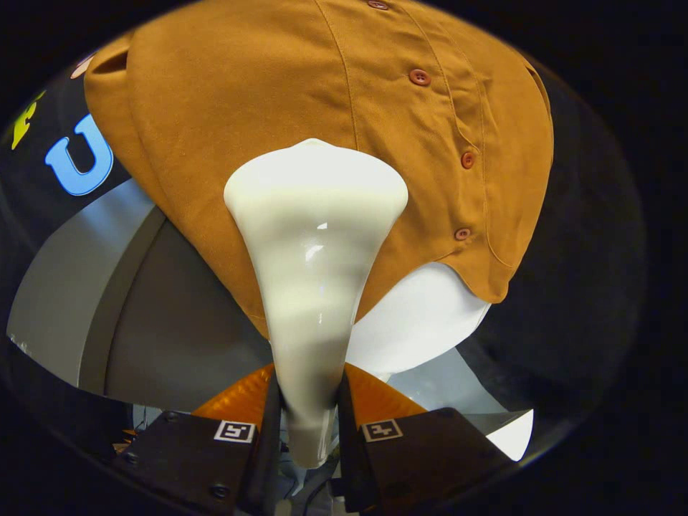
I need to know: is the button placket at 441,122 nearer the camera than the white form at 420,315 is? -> Yes.
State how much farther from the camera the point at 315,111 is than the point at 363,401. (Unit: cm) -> The point at 315,111 is farther by 2.9 cm.
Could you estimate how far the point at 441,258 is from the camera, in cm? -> Around 20.3 cm.
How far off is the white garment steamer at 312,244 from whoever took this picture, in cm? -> I'd say 10.8 cm.
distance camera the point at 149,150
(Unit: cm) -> About 9.7 cm from the camera.
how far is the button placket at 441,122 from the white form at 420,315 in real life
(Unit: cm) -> approx 21.7 cm
